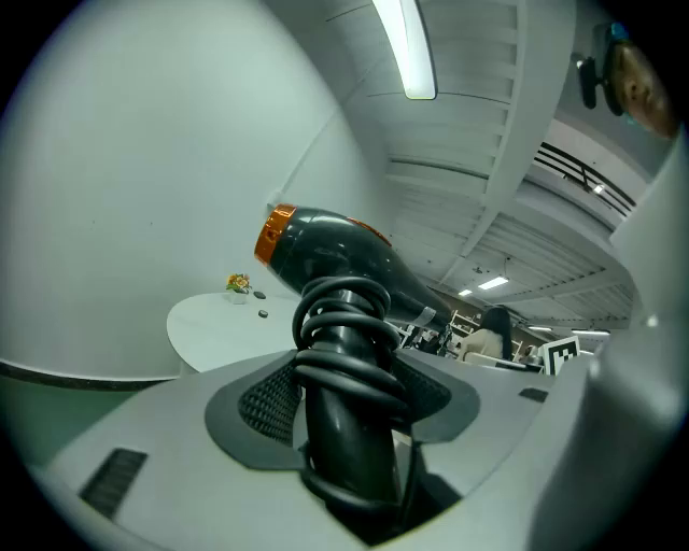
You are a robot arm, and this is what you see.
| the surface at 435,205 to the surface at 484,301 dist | 4053 mm |
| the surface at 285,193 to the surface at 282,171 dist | 121 mm |
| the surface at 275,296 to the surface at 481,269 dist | 3860 mm |
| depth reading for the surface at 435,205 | 2051 mm |
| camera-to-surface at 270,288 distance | 1026 mm |
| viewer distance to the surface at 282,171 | 766 mm |
